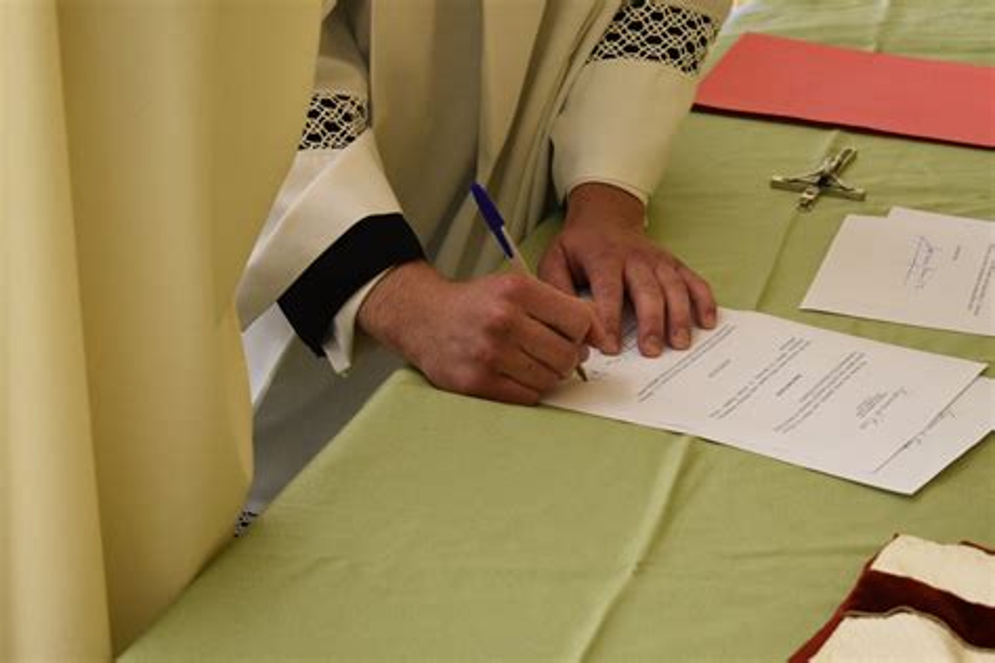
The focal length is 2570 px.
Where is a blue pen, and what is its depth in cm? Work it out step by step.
Pixel: (504, 238)
Edge pixels: (473, 183), (586, 380)
Span in pixels = √((586 − 473)² + (380 − 183)²) = 227 px
Real span ≈ 15.3 cm
Distance = focal length × real span ÷ span in pixels = 2570 × 15.3 ÷ 227 = 173.2 cm
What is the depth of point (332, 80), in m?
1.865
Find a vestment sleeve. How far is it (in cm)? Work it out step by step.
Pixel: (330, 212)
Edge pixels: (313, 351), (343, 15)
Span in pixels = √((343 − 313)² + (351 − 15)²) = 337 px
Real span ≈ 22.9 cm
Distance = focal length × real span ÷ span in pixels = 2570 × 22.9 ÷ 337 = 174.6 cm
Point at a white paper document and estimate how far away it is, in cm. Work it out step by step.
Pixel: (777, 393)
Edge pixels: (546, 397), (954, 397)
Span in pixels = 954 − 546 = 408 px
Real span ≈ 25.6 cm
Distance = focal length × real span ÷ span in pixels = 2570 × 25.6 ÷ 408 = 161.3 cm
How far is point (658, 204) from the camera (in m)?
1.941
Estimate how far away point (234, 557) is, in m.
1.434
